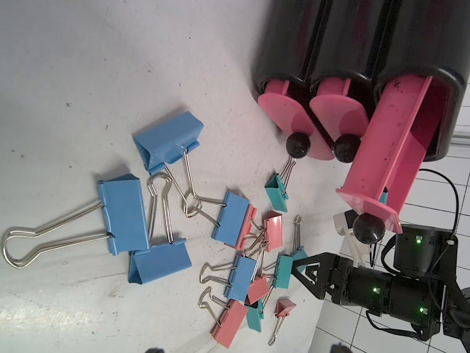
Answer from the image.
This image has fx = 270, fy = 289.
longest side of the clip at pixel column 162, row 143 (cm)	5.2
